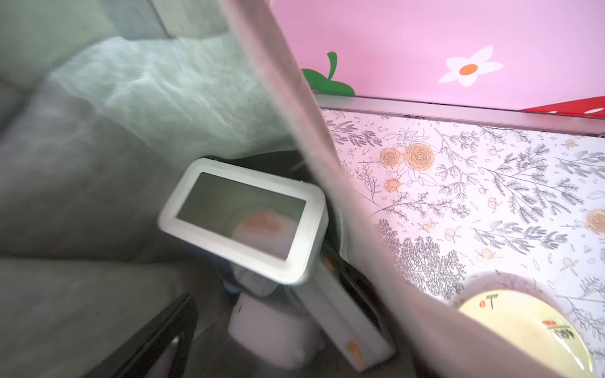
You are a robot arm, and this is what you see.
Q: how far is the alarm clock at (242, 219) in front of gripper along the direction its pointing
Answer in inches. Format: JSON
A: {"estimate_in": 2.9}
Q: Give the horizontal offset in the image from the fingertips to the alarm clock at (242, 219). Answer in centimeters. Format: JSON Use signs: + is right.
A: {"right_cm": -4.5}
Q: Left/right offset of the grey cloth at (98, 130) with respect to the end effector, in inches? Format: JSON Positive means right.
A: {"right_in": -4.9}
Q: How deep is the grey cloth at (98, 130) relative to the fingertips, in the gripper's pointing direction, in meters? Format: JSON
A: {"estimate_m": 0.066}
